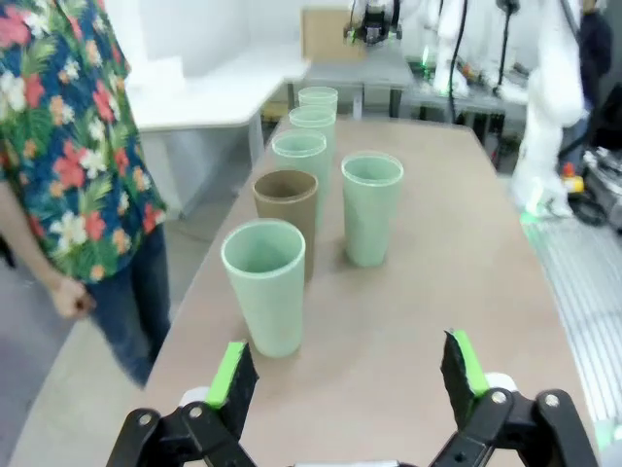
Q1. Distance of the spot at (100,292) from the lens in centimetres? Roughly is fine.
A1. 69cm.

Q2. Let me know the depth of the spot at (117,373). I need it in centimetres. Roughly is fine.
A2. 137cm.

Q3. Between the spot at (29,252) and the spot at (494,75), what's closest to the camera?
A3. The spot at (29,252).

